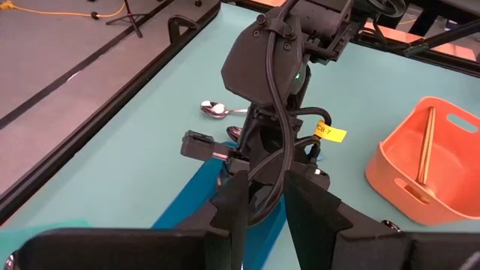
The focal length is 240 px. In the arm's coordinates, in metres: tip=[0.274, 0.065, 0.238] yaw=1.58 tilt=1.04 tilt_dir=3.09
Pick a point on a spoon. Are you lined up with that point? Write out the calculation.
Spoon: at (214, 109)
Going straight down, the gripper lands: below the picture
Offset right in the picture: about -0.041 m
Offset up in the picture: about 0.279 m
Picture right, in the arm's axes = (cos(yaw), sin(yaw)) = (cos(1.58), sin(1.58)) = (-0.009, 1.000)
Picture up, in the arm's axes = (-sin(yaw), cos(yaw)) = (-1.000, -0.009)
Move = offset right * picture right + offset up * picture up = -0.041 * (-0.009, 1.000) + 0.279 * (-1.000, -0.009) = (-0.279, -0.044) m
Target = tip + move = (0.274, 0.065) + (-0.279, -0.044) = (-0.005, 0.021) m
Distance to move = sqrt((-0.279)^2 + (-0.044)^2) = 0.282 m
Lined up (within 0.02 m)? 0.282 >= 0.02, so no
